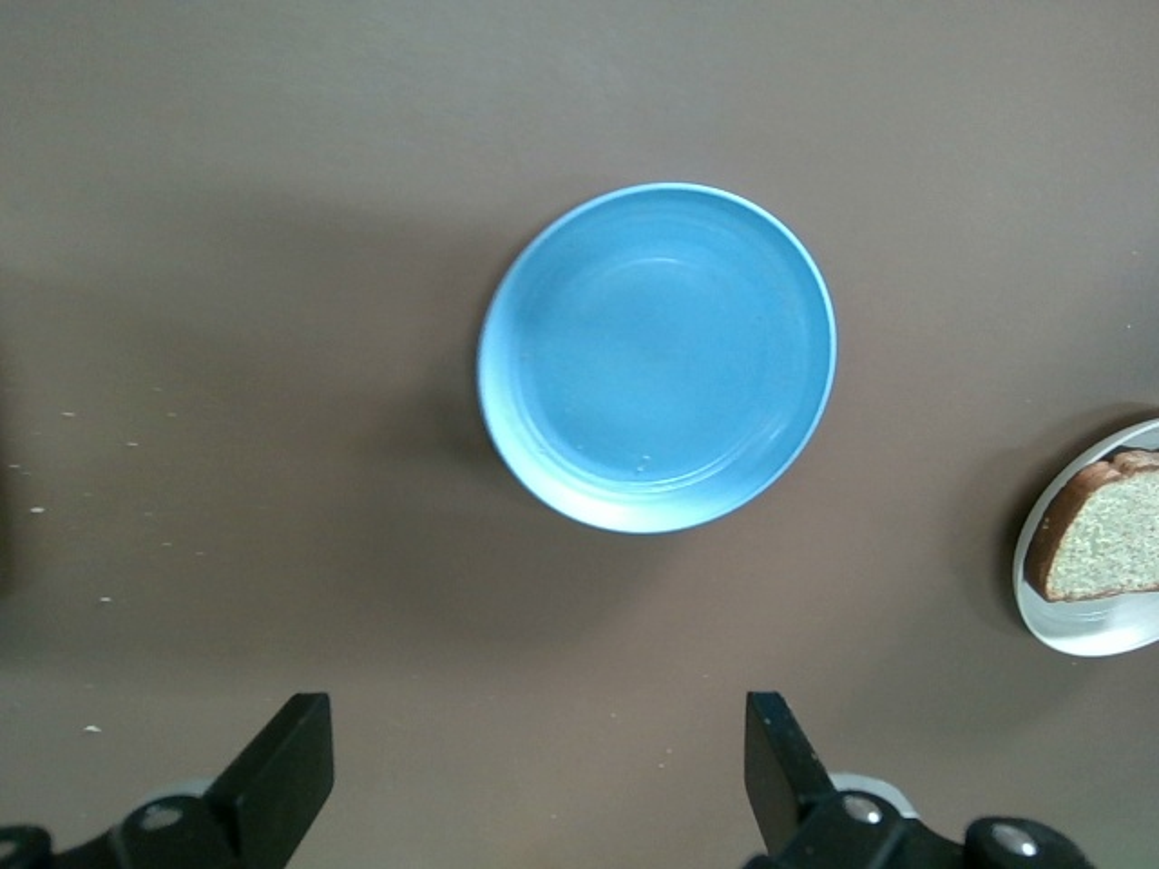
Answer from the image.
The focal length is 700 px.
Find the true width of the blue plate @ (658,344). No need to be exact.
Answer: Best guess: 0.20 m.
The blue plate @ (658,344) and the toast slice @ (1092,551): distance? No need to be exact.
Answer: Looks like 0.34 m.
